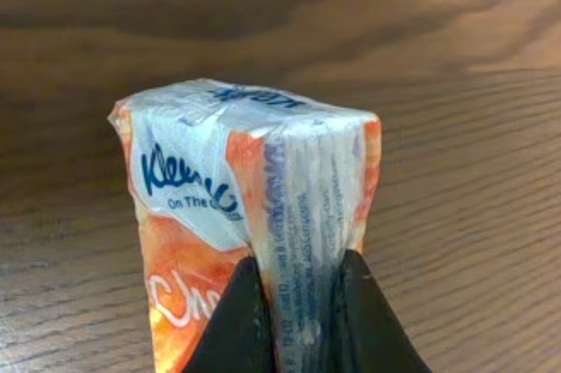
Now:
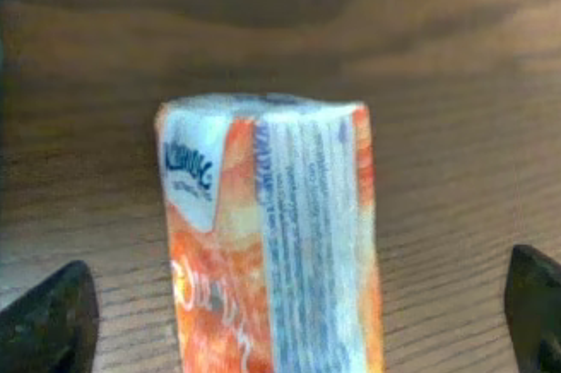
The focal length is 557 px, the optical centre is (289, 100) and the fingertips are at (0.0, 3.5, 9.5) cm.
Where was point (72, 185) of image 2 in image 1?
[20, 201]
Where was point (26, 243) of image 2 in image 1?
out of view
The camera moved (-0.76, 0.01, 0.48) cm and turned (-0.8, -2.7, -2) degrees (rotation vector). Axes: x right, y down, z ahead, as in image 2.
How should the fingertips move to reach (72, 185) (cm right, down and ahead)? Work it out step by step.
Same point in image 1: (20, 201)
Lens distortion: small
Without the rotation = (20, 201) rotated by (0.8, 2.7, 2) degrees = (49, 182)
Parallax in x = 49 - 72 = -23 px
Pixels from centre = 49 - 289 = -240 px
Depth = (focal length * move right - pixels from centre * move ahead) / parallax = (557 * (-0.76) - (-240) * 0.48) / (-23) = (-423.32 - (-115.2)) / (-23) = -308.12 / (-23) = 13.4 cm
Right of the camera = (x - centre x) * depth / focal length = (72 - 289) * 13.4 / 557 = -5.2 cm
Down from the camera = (y - centre y) * depth / focal length = (185 - 100) * 13.4 / 557 = 2.0 cm
Offset = (right, down, depth) - fingertips = (-5.2, 2.0, 13.4) - (0.0, 3.5, 9.5) = (-5.2, -1.5, 3.9) cm
Between the fingers? no
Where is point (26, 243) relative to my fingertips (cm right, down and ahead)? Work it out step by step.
Same point in image 1: out of view, so can't triangulate
Depth ≈ 12.2 cm
Right of the camera = (x - centre x) * depth / focal length = (26 - 289) * 12.2 / 557 = -5.8 cm
Down from the camera = (y - centre y) * depth / focal length = (243 - 100) * 12.2 / 557 = 3.1 cm
Offset = (right, down, depth) - fingertips = (-5.8, 3.1, 12.2) - (0.0, 3.5, 9.5) = (-5.8, -0.4, 2.7) cm
Between the fingers? no
